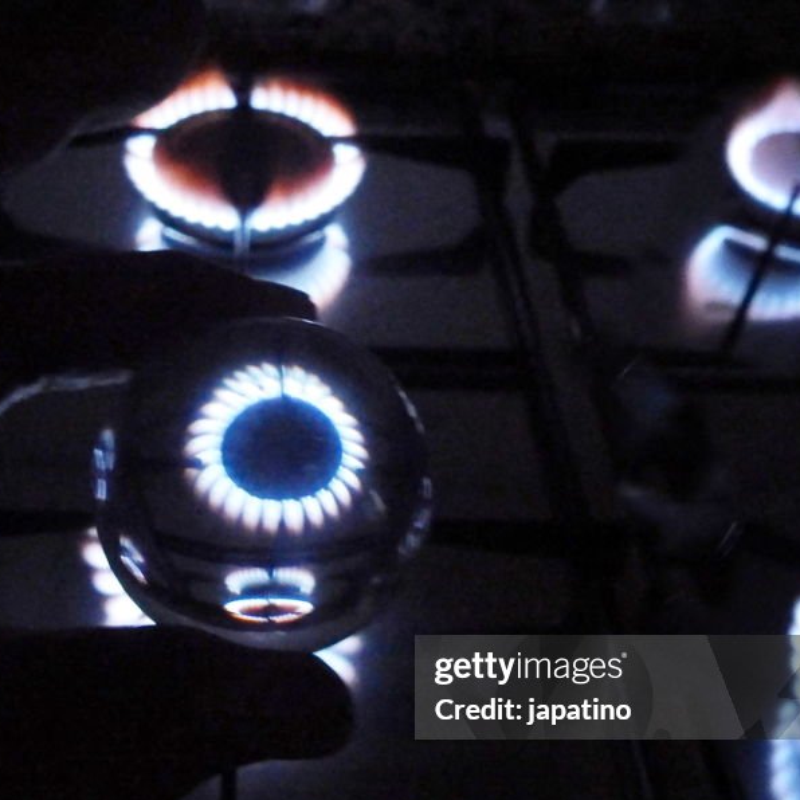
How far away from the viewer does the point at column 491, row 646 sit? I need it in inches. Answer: Looks like 18.8 inches.
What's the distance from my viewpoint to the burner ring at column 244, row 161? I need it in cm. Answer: I'd estimate 57.2 centimeters.
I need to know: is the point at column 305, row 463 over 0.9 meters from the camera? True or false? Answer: false
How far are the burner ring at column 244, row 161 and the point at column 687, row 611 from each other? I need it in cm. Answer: It's about 23.3 centimeters.
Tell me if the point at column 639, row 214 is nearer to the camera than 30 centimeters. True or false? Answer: false
